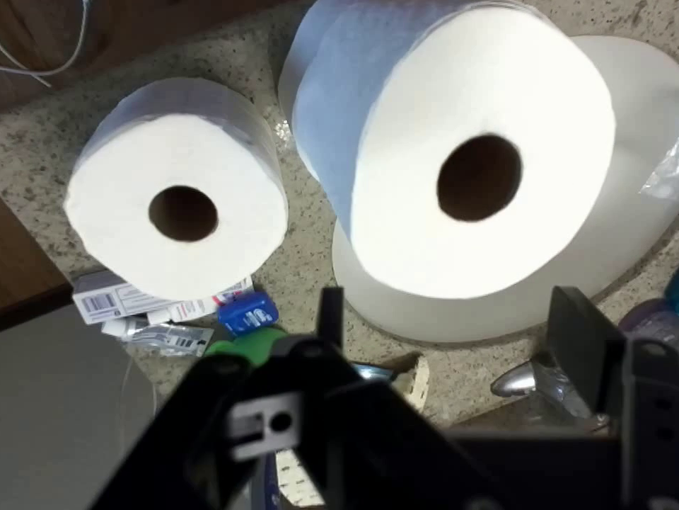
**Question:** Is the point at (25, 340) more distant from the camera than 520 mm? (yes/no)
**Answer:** Yes

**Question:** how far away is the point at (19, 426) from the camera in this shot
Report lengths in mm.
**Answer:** Approximately 1035 mm.

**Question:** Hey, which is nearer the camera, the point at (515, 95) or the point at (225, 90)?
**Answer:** Going with the point at (515, 95).

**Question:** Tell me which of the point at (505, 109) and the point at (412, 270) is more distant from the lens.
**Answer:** The more distant is the point at (412, 270).

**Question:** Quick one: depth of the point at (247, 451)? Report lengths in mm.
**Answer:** The depth is 115 mm.

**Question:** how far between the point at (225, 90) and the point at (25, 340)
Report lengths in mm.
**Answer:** They're about 1167 mm apart.

